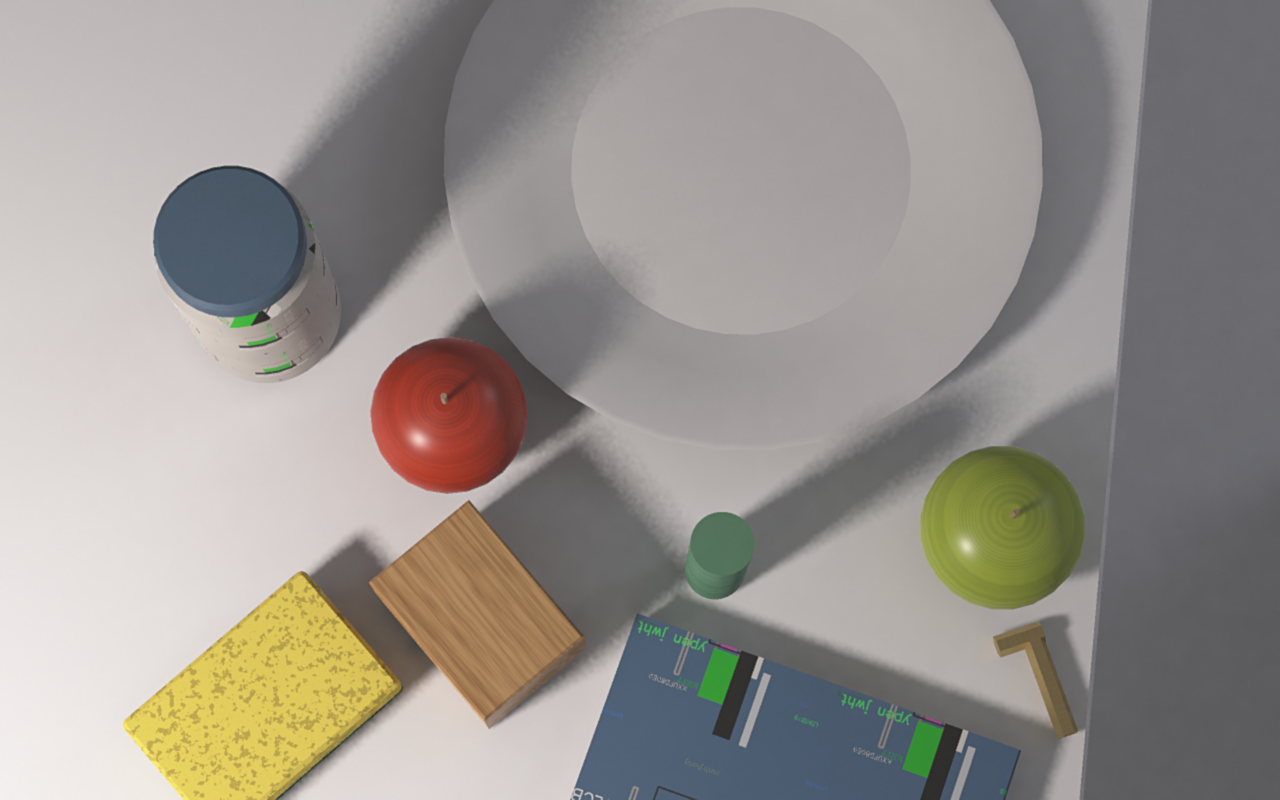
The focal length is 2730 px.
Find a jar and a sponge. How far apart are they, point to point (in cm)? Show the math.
Jar: pixel (247, 273), depth ≈ 105.0 cm
Sponge: pixel (264, 700), depth ≈ 112.2 cm
Offset across the image ≈ 17.2 cm
Depth offset = 112.2 - 105.0 = 7.2 cm
Straight-line distance = sqrt(offset across the image^2 + depth offset^2) = sqrt(17.2^2 + 7.2^2) = 18.6 cm
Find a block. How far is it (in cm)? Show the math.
Location: (479, 614)
Edges: (419, 541), (539, 686)
Apparent size = sqrt((539 - 419)^2 + (686 - 541)^2) = 188 px
Actual size ≈ 7.7 cm
Distance from the camera = focal length * actual size / apparent size = 2730 * 7.7 / 188 = 111.8 cm
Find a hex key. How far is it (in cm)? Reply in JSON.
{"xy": [1042, 672], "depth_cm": 114.7}
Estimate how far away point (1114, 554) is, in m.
2.055
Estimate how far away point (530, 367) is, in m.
1.179
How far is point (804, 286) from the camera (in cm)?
118.3
